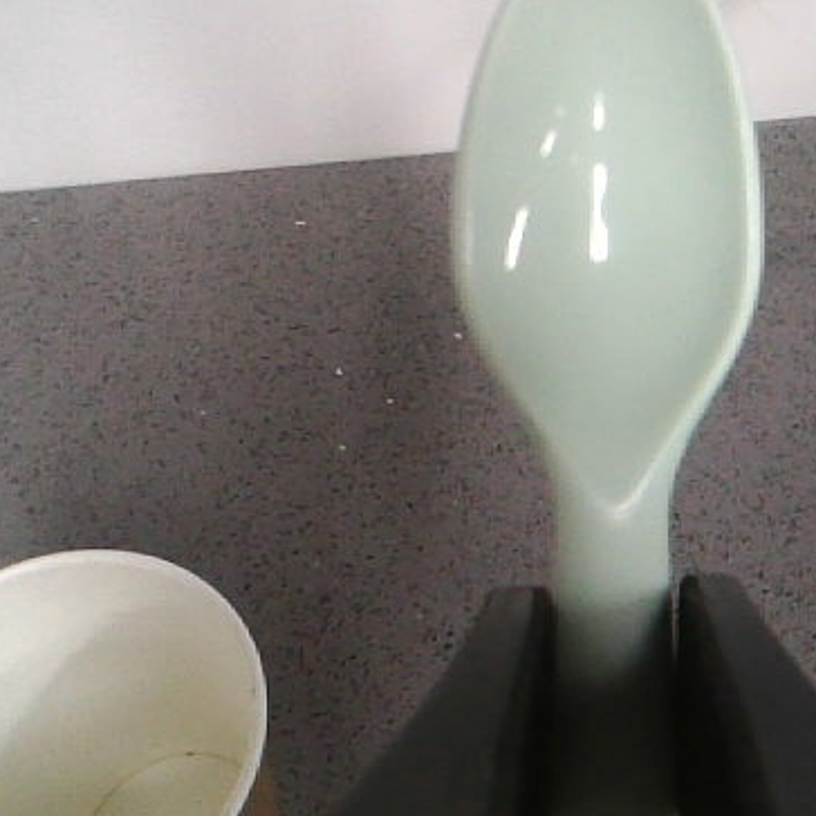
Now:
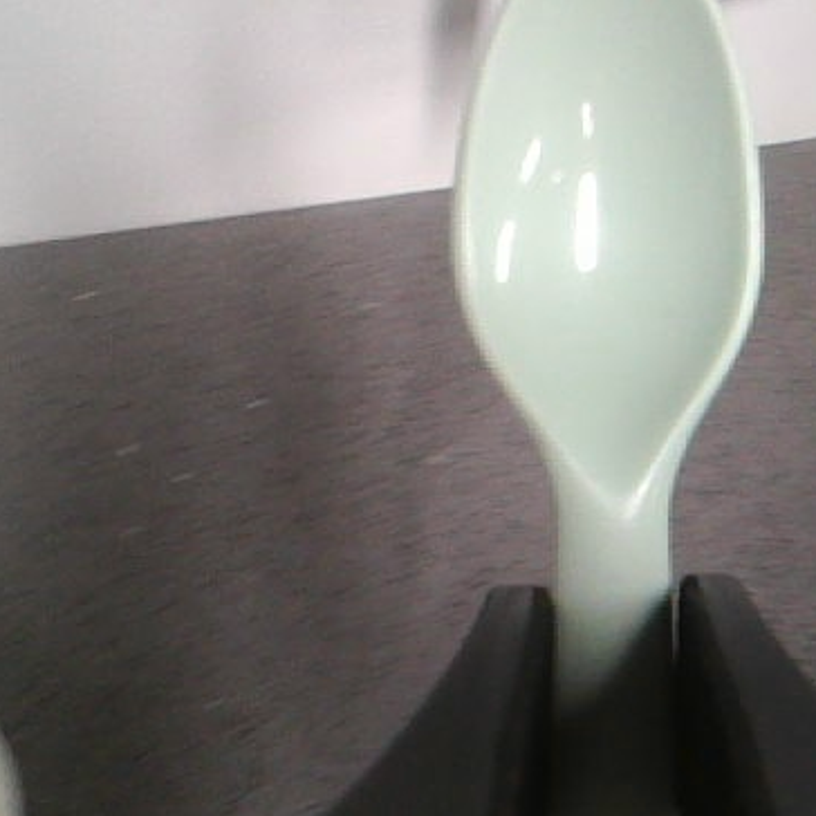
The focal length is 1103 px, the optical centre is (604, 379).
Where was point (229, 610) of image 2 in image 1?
[423, 540]
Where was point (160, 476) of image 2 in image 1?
[359, 403]
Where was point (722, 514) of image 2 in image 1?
out of view
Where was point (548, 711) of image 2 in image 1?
on the gripper
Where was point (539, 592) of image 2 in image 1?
on the gripper
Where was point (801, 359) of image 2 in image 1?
out of view
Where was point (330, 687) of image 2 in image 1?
hidden
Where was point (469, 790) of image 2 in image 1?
on the gripper
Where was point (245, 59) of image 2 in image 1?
out of view
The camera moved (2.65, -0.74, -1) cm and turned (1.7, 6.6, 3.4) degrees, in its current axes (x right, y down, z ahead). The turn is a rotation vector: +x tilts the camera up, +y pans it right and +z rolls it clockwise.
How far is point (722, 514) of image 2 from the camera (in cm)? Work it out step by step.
Match in image 1: out of view, so can't triangulate
Depth ≈ 45.3 cm
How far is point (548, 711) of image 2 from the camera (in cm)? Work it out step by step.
Match in image 1: it moves with the camera, so can't triangulate
Depth ≈ 10.2 cm
